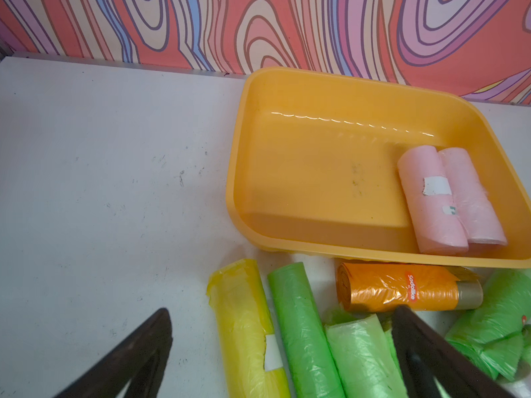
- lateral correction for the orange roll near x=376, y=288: right
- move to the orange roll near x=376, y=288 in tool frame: right 97 mm; down 89 mm; forward 97 mm
